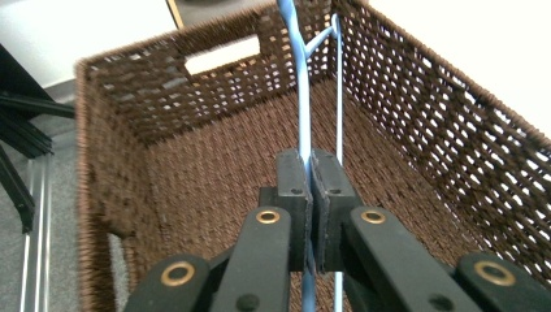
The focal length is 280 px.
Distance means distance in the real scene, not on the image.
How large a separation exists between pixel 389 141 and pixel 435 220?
93 mm

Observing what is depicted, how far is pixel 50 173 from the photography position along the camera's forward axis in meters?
1.049

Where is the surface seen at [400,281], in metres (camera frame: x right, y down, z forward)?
(0.023, 0.023, 0.052)

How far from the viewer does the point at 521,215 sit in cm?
19.9

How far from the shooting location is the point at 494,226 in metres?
0.223

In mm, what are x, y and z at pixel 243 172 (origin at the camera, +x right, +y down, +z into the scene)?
(-34, 17, 301)

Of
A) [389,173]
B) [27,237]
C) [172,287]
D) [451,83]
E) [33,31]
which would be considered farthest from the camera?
[33,31]

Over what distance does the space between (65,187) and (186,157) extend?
96.5 centimetres

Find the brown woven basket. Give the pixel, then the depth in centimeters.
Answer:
(195, 169), 30.8 centimeters

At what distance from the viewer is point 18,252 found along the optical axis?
88.6 centimetres

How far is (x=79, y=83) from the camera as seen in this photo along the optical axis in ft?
0.733

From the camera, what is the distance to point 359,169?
28.8cm

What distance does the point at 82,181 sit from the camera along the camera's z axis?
0.564ft

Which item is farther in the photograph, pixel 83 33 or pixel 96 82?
pixel 83 33

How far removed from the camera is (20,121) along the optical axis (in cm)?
99.4

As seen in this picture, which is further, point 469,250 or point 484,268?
point 469,250

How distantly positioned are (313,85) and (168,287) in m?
0.332

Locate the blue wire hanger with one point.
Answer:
[302,98]

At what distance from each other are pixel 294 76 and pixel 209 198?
17.6 centimetres
